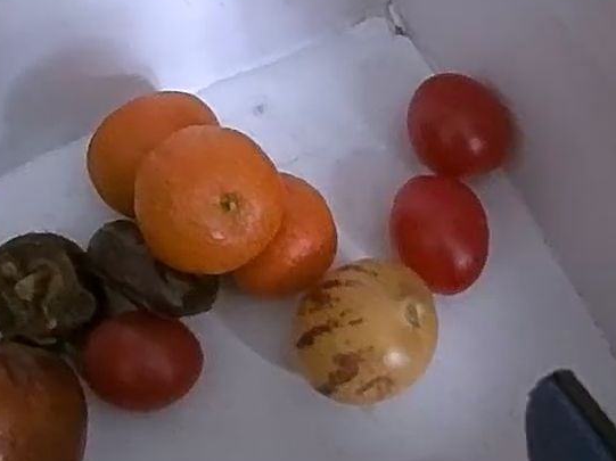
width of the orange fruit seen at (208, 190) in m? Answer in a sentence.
My estimate is 0.041m.
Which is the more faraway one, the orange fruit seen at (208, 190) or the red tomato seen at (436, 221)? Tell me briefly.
The red tomato.
